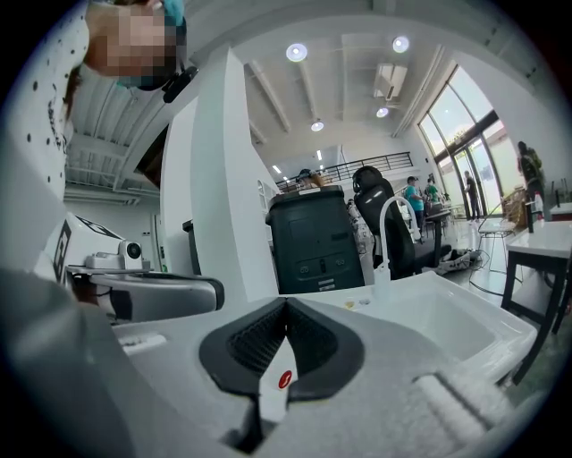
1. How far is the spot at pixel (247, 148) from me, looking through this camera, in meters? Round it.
~0.60m
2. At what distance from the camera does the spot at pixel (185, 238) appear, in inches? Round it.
~41in
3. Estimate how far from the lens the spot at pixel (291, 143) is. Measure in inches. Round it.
~220in
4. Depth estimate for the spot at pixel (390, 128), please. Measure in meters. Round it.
~4.33m
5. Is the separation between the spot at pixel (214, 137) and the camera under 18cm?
No
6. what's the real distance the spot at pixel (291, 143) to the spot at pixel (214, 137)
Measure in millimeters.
~6272mm
